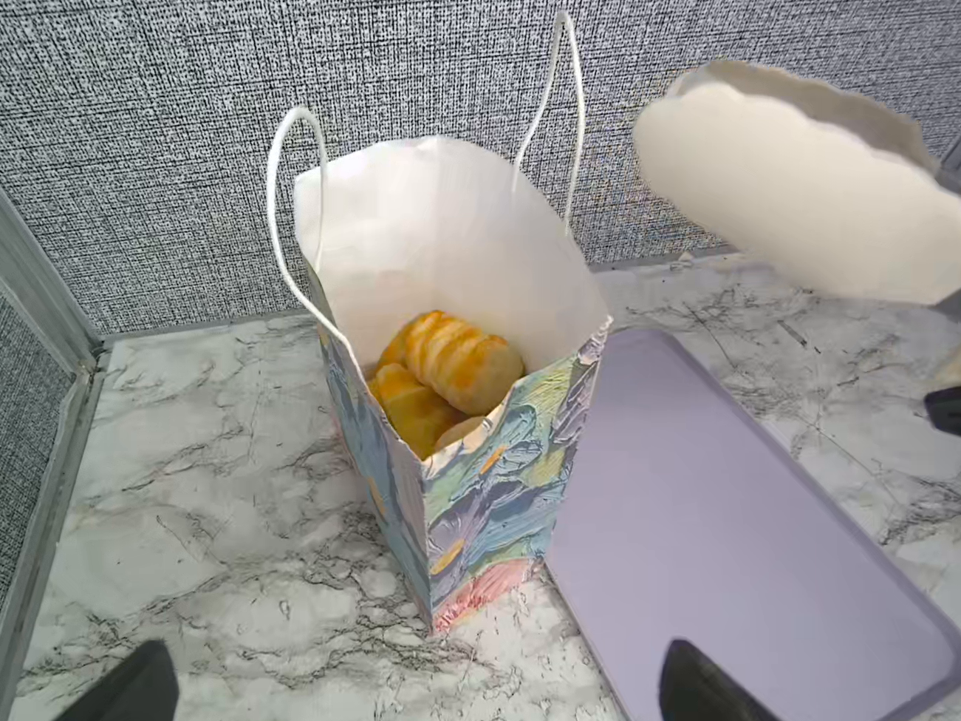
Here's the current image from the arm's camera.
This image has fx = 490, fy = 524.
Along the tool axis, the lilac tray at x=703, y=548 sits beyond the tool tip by 26.3 cm.
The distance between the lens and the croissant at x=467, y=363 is 36.6 cm.
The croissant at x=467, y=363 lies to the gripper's right.
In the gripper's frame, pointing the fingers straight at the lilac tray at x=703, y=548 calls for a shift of 25.8 cm right and 22.4 cm down.
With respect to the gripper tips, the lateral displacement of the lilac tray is 25.8 cm right.
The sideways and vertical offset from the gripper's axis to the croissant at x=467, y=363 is 4.5 cm right and 6.3 cm down.
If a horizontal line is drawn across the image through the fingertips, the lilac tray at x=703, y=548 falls above it.
